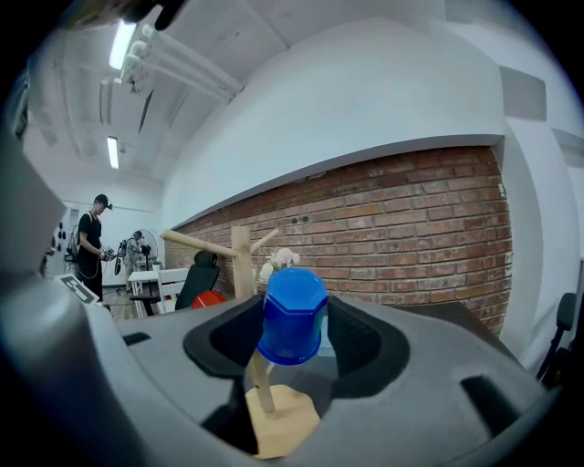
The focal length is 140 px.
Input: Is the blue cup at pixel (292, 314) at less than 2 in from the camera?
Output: no
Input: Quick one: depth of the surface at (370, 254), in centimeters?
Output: 56.2 cm
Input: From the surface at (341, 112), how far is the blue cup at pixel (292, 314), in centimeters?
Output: 79.3 cm
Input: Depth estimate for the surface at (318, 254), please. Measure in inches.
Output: 27.6 in
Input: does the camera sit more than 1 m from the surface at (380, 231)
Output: no
